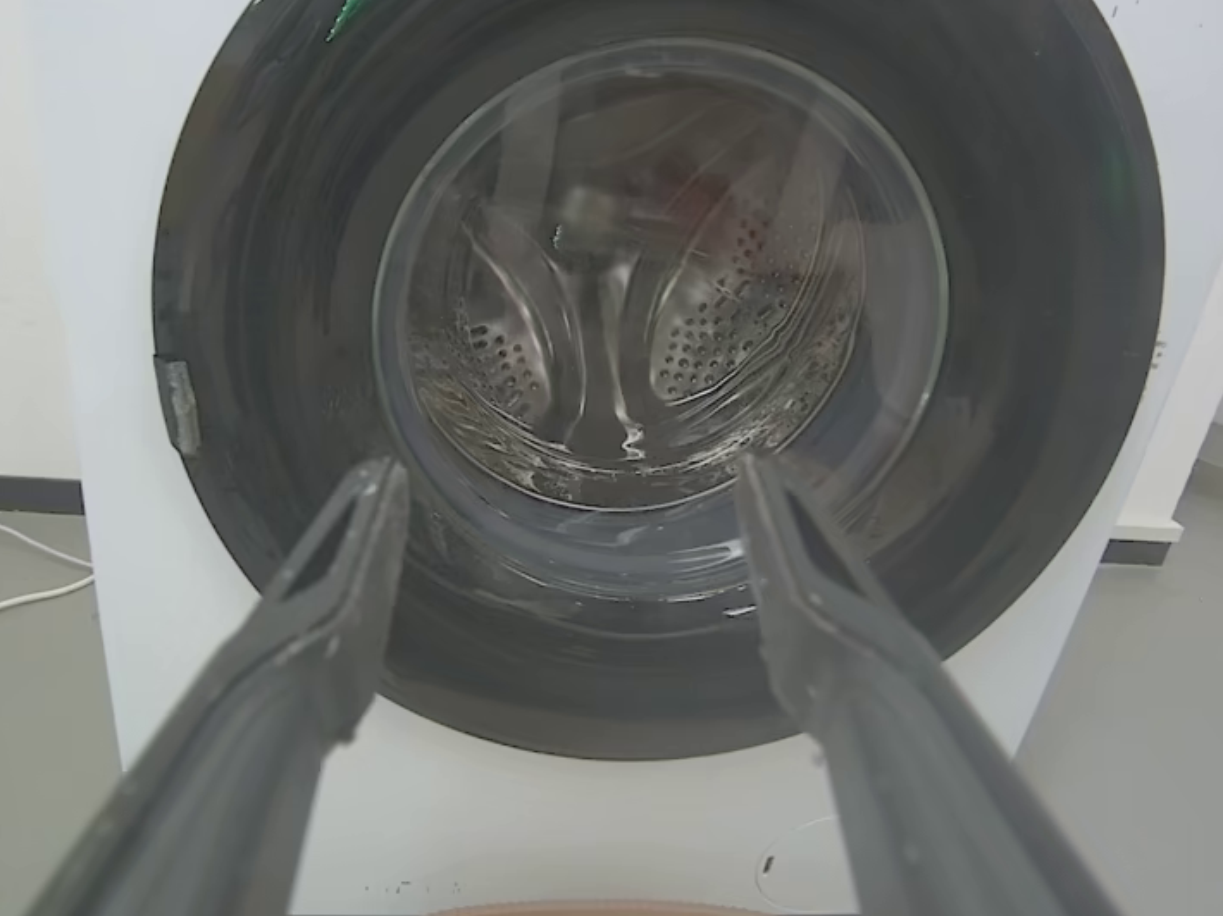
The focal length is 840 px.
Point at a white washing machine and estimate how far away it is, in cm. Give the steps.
Position in the image: (622, 155)
Edge pixels: (74, 374), (1158, 374)
Span in the image = 1158 - 74 = 1084 px
Real span: about 55.2 cm
Depth = focal length * real span / span in the image = 840 * 55.2 / 1084 = 42.8 cm
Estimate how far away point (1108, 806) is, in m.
0.84
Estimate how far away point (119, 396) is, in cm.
42.8
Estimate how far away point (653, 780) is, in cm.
57.6
